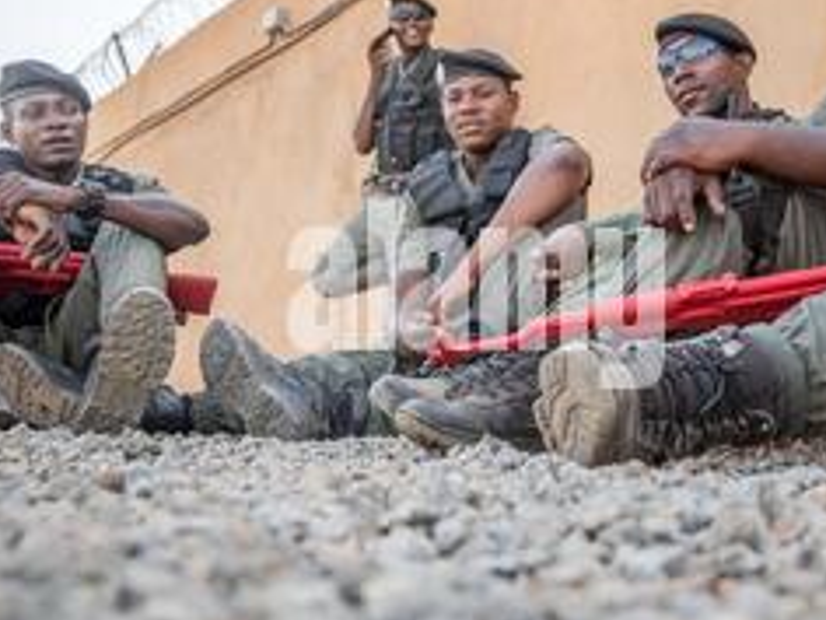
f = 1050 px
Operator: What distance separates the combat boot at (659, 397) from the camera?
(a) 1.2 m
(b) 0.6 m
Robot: (a)
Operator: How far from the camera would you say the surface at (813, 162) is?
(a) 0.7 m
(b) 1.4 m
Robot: (b)
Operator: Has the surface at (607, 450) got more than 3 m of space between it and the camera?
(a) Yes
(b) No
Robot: (b)
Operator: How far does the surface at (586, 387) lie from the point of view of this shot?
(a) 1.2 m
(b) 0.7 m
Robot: (a)
